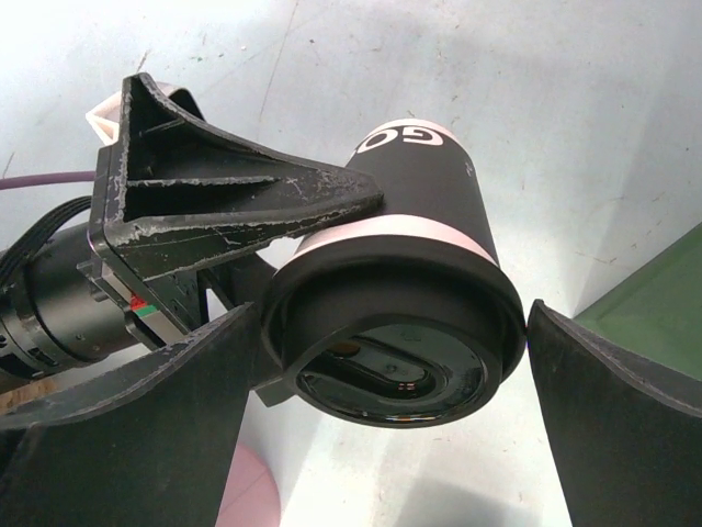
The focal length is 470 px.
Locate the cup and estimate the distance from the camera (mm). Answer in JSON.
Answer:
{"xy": [427, 198], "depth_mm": 160}

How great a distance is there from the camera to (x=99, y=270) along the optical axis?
0.159 meters

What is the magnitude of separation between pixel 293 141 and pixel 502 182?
0.561 ft

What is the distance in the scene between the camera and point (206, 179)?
0.162 meters

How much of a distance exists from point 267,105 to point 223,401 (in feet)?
1.058

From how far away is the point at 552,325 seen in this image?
0.122m

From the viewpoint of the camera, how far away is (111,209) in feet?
0.479

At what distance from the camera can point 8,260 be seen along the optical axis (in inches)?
7.66

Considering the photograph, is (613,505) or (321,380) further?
(321,380)

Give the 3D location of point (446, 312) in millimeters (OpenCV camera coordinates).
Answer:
(27, 13, 129)

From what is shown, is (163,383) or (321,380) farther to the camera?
(321,380)

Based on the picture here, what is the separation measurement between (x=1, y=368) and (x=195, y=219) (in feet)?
0.385

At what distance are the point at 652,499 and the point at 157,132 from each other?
7.40 inches

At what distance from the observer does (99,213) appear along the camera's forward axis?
14.6cm

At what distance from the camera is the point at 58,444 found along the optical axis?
65mm

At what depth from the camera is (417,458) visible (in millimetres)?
341

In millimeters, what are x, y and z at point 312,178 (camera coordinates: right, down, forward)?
(-13, -29, 164)

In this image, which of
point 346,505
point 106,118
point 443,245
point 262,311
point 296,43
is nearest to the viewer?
point 443,245
